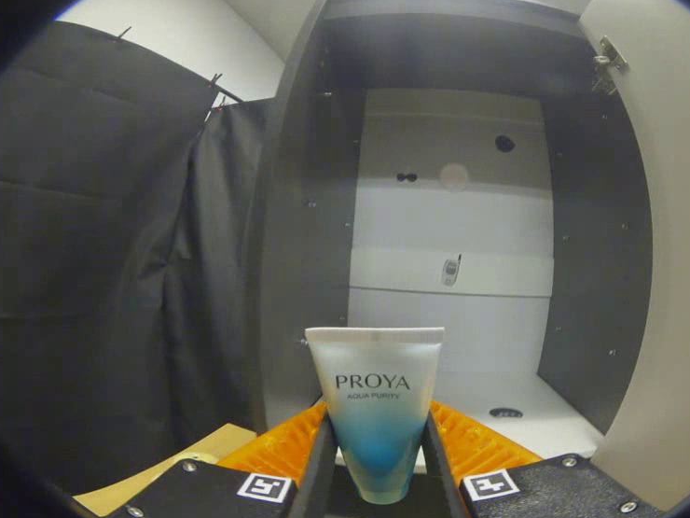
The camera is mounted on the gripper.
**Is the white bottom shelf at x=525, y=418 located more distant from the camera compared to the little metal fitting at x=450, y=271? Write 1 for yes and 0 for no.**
0

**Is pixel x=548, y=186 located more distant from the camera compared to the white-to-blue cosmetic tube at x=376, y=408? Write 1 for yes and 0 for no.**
1

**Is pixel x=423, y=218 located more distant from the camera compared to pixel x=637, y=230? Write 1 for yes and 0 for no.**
1

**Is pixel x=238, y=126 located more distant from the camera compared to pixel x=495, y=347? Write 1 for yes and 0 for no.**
1

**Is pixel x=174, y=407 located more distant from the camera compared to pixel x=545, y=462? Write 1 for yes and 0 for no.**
1

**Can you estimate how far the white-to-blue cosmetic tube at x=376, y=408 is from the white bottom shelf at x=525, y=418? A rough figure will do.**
12 inches.

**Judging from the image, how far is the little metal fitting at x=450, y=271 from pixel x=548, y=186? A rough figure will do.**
10 inches.

